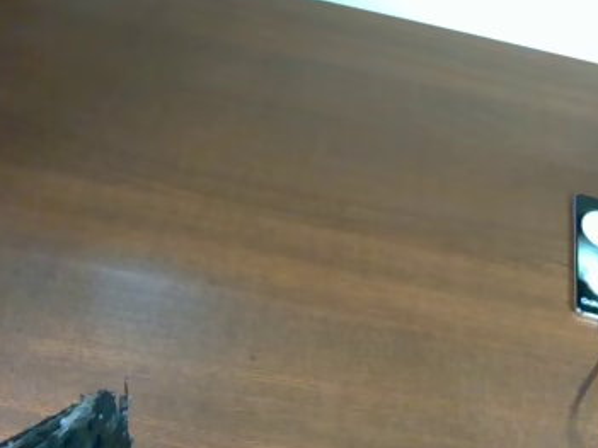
Operator: Could you work out the distance between the spot at pixel 334,418 and the spot at pixel 178,19? (Unit: centimeters)
Robot: Approximately 56.9 centimeters.
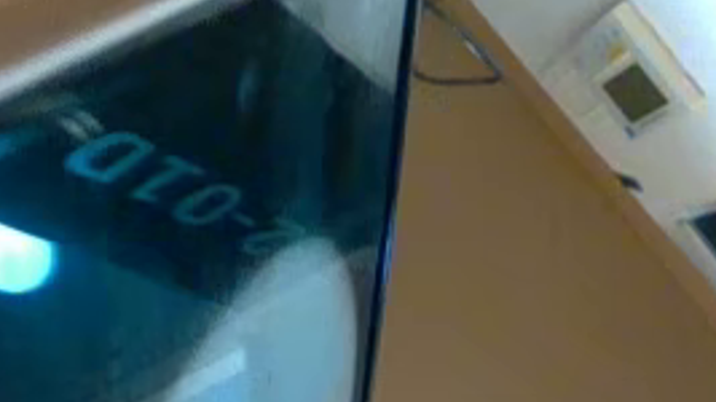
Operator: Could you work out the distance between the spot at pixel 569,349 and the spot at pixel 701,389? (Unit: centimeters)
Robot: Approximately 16.7 centimeters.
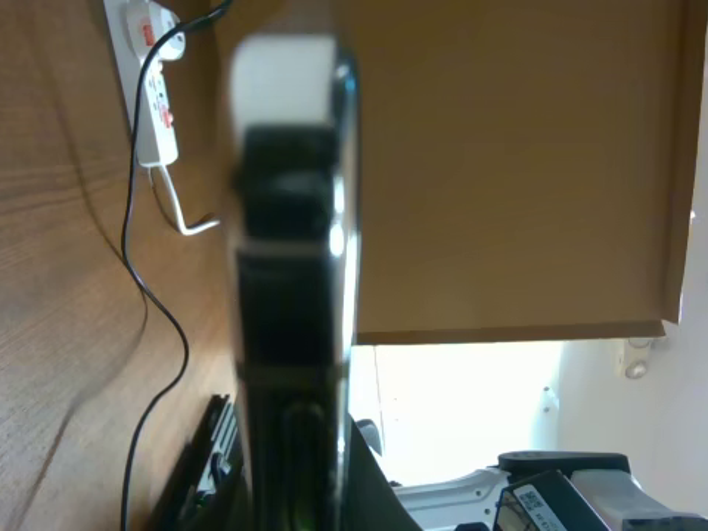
Operator: Could you work out the distance between the spot at pixel 691,415 and the spot at pixel 53,478? (Unit: centimeters)
Robot: Approximately 306.4 centimeters.
